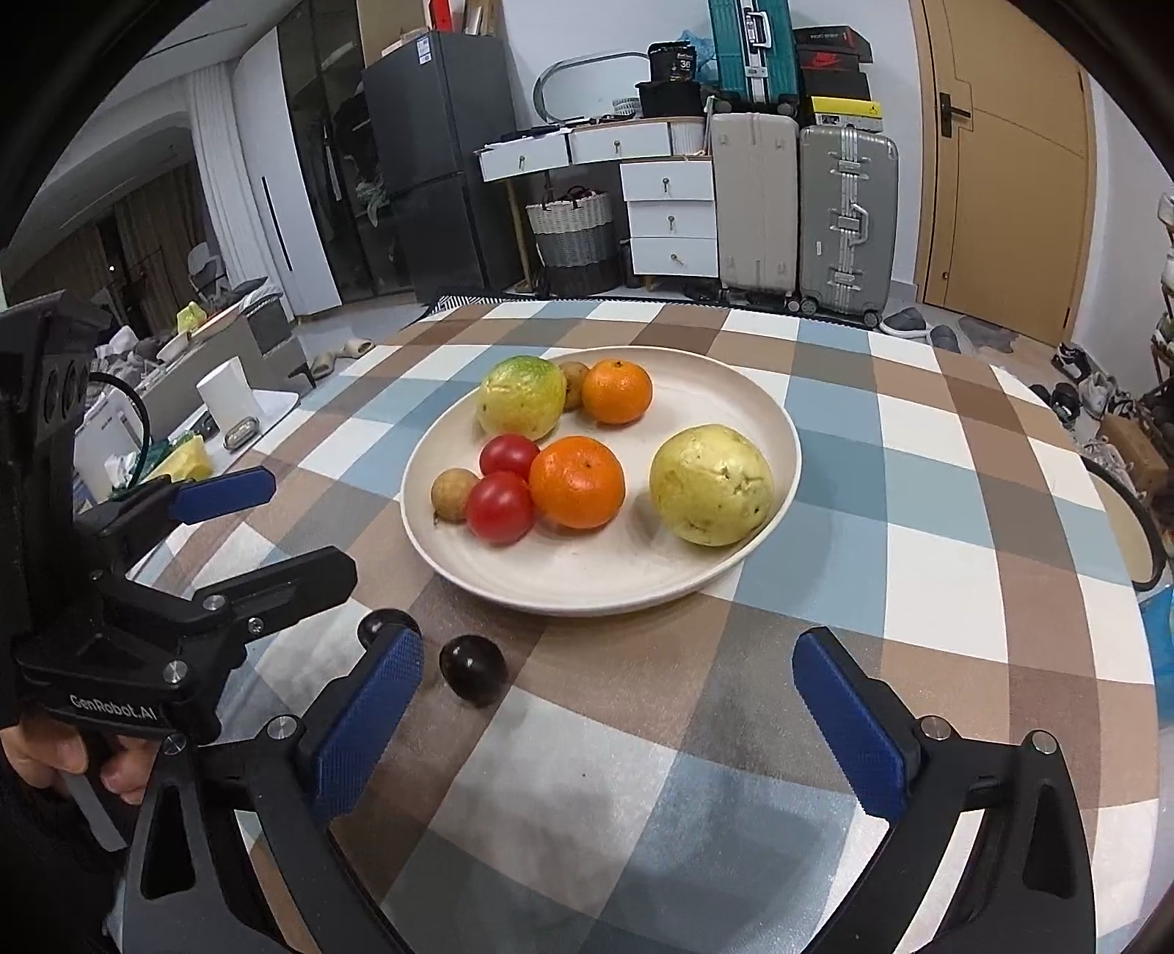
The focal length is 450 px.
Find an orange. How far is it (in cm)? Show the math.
Position in the image: (577, 478)
Edge pixels: (529, 482), (624, 482)
Size in pixels = 624 - 529 = 95 px
Real size ≈ 3.9 cm
Depth = focal length · real size / size in pixels = 450 · 3.9 / 95 = 18.5 cm
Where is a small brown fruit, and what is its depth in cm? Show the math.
Position in the image: (454, 485)
Edge pixels: (442, 519), (460, 468)
Size in pixels = √((460 - 442)² + (519 - 468)²) = 54 px
Real size ≈ 2.6 cm
Depth = focal length · real size / size in pixels = 450 · 2.6 / 54 = 21.7 cm
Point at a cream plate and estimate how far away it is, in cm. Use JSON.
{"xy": [633, 564], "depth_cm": 17.7}
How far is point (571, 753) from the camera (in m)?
0.126
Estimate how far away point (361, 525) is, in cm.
22.0
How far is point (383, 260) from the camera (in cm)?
182.0
